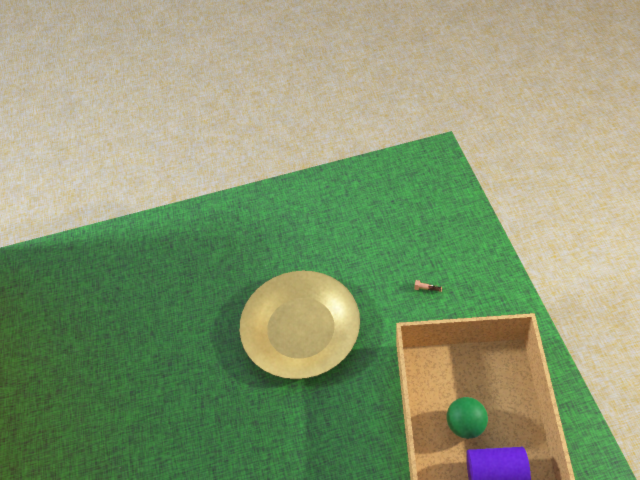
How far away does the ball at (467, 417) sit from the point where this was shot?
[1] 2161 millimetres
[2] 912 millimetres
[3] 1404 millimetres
[2] 912 millimetres
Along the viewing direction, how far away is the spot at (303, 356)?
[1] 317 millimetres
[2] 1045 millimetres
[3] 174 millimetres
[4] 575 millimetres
[2] 1045 millimetres
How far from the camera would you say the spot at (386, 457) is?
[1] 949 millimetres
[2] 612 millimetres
[1] 949 millimetres
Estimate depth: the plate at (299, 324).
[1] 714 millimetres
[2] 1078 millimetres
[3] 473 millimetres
[2] 1078 millimetres
